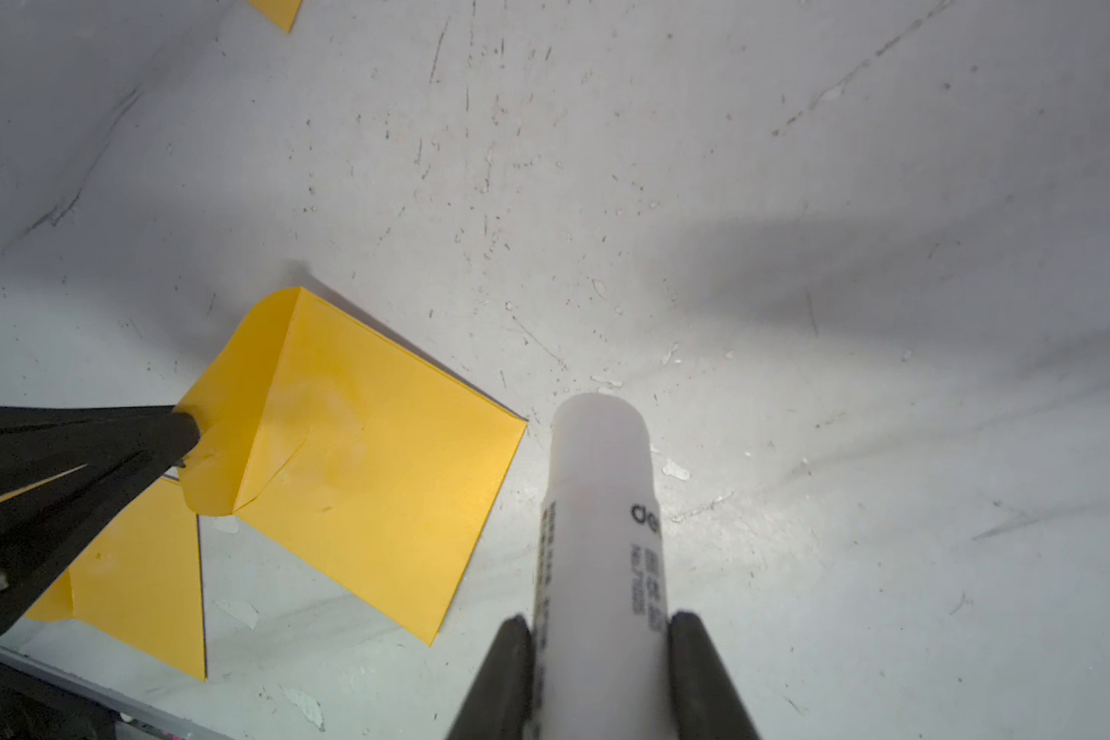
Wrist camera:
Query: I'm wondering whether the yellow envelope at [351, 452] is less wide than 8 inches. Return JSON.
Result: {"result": true}
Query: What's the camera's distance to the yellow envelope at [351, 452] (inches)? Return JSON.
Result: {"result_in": 9}
